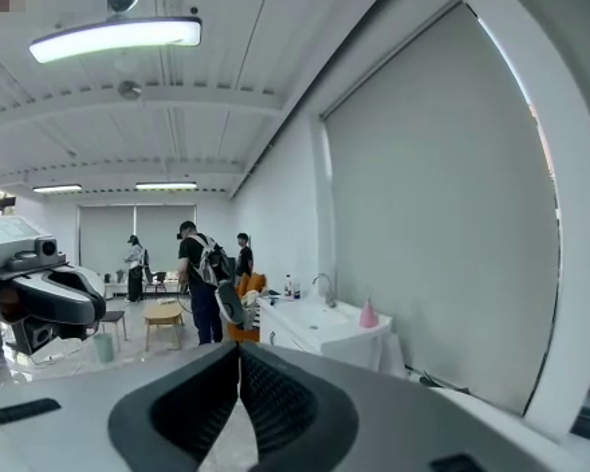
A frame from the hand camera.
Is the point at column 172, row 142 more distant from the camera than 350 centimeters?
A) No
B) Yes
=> A)
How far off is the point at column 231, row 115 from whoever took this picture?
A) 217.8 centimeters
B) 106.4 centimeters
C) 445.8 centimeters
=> A)
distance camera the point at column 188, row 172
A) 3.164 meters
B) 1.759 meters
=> A)
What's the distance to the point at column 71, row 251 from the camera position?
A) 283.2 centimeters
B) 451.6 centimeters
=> A)
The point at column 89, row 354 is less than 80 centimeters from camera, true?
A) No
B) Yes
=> A)
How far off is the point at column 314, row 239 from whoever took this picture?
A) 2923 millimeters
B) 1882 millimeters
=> B)
